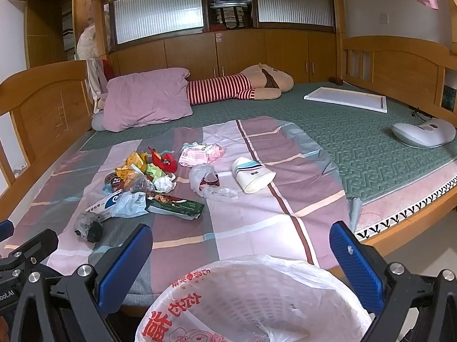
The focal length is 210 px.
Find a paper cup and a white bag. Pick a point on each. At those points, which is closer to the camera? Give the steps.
Paper cup: pixel (251, 175), depth ≈ 47.7 cm
White bag: pixel (263, 321), depth ≈ 30.9 cm
Comparison: 30.9 < 47.7
Closer to the camera: white bag
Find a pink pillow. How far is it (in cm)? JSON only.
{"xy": [151, 97], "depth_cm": 103.8}
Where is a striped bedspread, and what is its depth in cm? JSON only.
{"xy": [288, 218], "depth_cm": 39.1}
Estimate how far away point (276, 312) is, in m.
0.30
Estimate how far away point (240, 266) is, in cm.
26.0
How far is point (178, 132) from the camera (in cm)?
82.4
